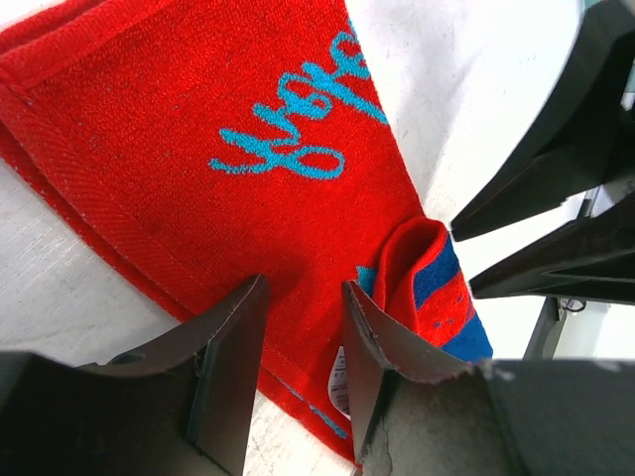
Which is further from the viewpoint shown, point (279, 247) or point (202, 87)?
point (279, 247)

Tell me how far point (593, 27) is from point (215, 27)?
0.447ft

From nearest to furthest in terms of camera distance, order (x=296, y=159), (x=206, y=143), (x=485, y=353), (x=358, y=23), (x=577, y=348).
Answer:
(x=206, y=143) → (x=296, y=159) → (x=358, y=23) → (x=485, y=353) → (x=577, y=348)

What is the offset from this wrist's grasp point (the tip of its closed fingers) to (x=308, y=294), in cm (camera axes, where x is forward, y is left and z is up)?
(2.0, -0.2, -0.5)

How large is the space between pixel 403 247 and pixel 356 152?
59 mm

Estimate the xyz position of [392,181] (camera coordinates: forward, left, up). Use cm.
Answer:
(19.6, -3.9, 3.0)

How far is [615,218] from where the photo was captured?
0.141 metres

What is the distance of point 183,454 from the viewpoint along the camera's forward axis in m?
0.068

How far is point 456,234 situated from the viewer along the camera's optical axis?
0.729 ft

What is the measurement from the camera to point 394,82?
203mm

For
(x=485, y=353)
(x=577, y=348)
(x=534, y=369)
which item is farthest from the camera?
(x=577, y=348)

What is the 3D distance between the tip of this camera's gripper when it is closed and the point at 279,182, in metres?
0.041

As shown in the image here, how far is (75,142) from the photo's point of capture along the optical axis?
100 millimetres

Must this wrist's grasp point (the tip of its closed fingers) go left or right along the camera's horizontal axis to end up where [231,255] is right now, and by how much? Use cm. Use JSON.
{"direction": "left", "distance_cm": 2.5}

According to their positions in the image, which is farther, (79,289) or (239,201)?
(239,201)

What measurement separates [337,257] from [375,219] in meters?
0.030

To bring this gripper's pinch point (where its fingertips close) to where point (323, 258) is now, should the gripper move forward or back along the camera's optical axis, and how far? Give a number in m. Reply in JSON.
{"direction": "forward", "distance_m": 0.024}

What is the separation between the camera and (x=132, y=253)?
0.115m

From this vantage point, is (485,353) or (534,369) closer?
(534,369)

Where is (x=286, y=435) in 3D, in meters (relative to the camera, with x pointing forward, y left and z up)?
(0.179, 0.013, -0.089)

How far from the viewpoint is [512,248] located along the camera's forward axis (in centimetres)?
37.8

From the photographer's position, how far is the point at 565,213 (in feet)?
1.694

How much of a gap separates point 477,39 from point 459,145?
0.075 metres

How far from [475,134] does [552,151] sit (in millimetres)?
118

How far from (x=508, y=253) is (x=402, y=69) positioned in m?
0.239

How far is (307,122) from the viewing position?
0.154 metres

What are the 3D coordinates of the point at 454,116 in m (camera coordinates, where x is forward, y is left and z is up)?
(0.256, -0.092, 0.083)
